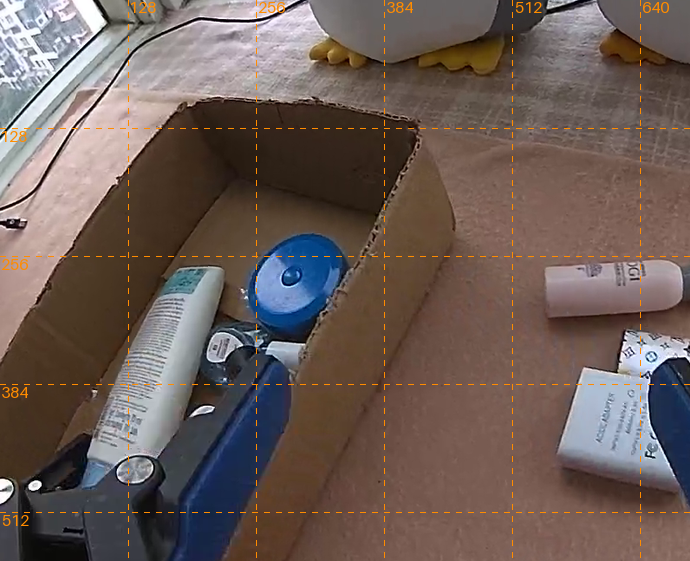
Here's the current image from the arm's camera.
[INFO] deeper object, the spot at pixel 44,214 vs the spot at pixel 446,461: the spot at pixel 44,214
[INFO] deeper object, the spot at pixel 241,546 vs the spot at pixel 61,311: the spot at pixel 61,311
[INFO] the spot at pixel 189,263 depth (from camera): 303 millimetres
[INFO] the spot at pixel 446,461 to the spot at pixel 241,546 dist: 83 millimetres
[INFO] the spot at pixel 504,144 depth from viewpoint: 263 millimetres
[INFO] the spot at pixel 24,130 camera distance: 541 millimetres
